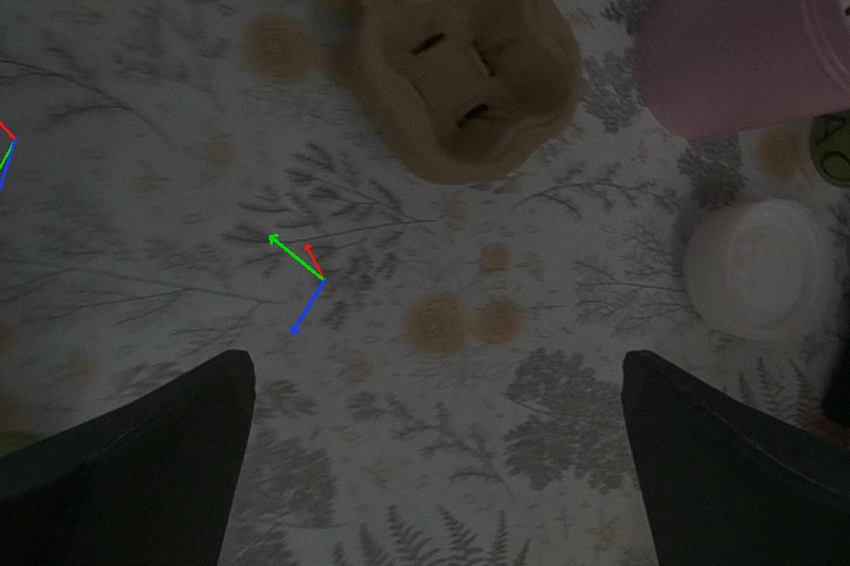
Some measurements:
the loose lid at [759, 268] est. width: 107 mm.
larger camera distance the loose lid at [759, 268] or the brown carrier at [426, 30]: The loose lid.
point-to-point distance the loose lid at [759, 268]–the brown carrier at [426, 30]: 266 mm.
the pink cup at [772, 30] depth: 355 mm.
